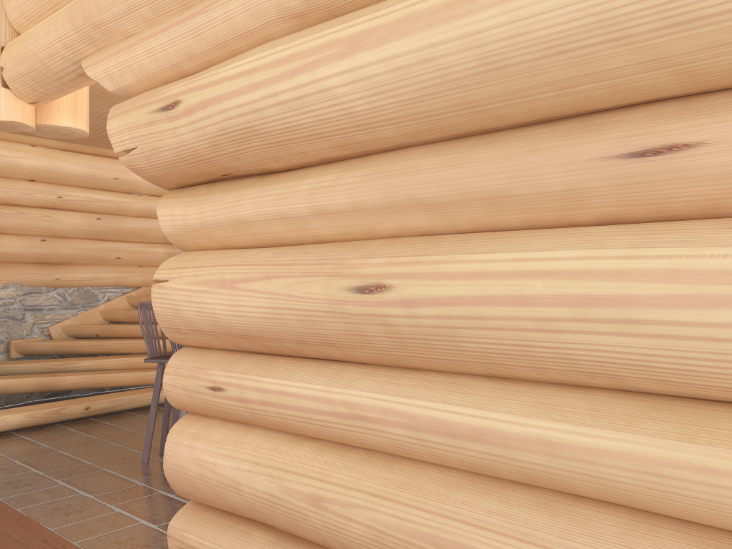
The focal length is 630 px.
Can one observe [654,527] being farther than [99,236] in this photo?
No

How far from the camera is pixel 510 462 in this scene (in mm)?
1770

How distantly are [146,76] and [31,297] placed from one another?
576 centimetres

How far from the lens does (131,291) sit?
896 cm

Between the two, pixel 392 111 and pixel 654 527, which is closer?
pixel 654 527

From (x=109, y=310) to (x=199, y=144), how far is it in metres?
6.50

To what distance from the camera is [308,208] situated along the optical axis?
2.42 meters

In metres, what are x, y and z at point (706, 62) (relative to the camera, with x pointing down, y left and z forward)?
(-0.50, -0.81, 1.50)

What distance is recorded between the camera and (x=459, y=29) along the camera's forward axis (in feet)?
5.94

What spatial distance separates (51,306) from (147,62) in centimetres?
593

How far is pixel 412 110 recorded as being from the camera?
2018 mm

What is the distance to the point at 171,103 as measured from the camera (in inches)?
111

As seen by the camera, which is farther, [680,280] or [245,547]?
[245,547]

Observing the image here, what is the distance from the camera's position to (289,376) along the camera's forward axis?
7.88 feet

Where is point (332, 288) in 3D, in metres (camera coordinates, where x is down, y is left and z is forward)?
(0.05, 0.12, 2.18)

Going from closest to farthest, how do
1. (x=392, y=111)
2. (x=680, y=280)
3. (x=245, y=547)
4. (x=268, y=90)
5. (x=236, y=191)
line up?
(x=680, y=280) < (x=392, y=111) < (x=268, y=90) < (x=245, y=547) < (x=236, y=191)

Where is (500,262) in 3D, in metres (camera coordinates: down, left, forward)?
(-0.03, -0.38, 1.79)

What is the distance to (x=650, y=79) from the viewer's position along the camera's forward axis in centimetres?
160

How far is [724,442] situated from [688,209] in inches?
22.5

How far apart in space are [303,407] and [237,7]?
1.67m

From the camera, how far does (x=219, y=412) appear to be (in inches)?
106

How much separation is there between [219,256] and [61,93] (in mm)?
2382

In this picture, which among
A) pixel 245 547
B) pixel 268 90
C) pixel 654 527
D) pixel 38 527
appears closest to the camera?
pixel 654 527
